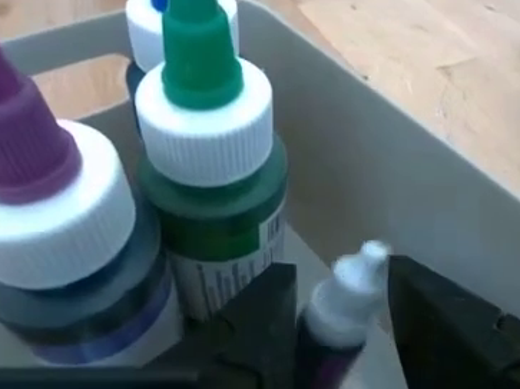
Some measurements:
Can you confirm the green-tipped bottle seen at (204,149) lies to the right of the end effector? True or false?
false
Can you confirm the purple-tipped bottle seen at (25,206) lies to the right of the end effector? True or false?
false
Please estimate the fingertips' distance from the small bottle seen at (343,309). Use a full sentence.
The separation between the fingertips and the small bottle seen at (343,309) measures 0.9cm.
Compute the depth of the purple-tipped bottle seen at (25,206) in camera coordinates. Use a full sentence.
The purple-tipped bottle seen at (25,206) appears at a camera distance of 7.5cm.
